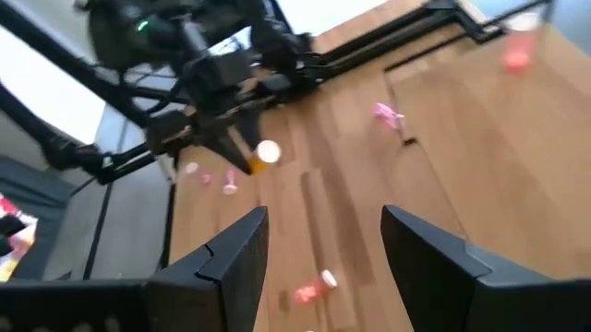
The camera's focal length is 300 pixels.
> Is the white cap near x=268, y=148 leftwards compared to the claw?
Yes.
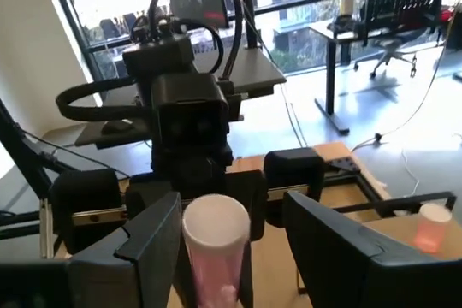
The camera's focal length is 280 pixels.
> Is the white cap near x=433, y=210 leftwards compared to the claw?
No.
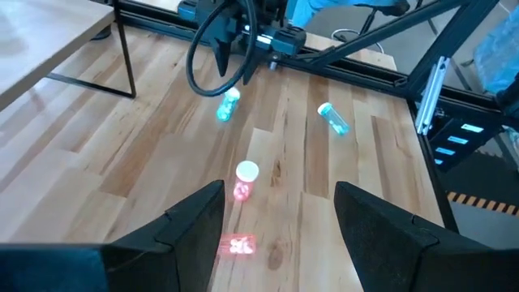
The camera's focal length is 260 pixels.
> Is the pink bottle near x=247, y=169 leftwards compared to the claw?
Yes.
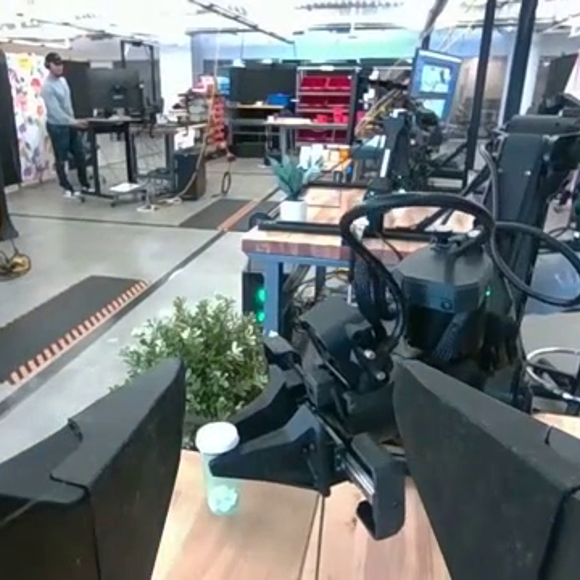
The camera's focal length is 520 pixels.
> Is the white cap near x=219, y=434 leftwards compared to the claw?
Yes.
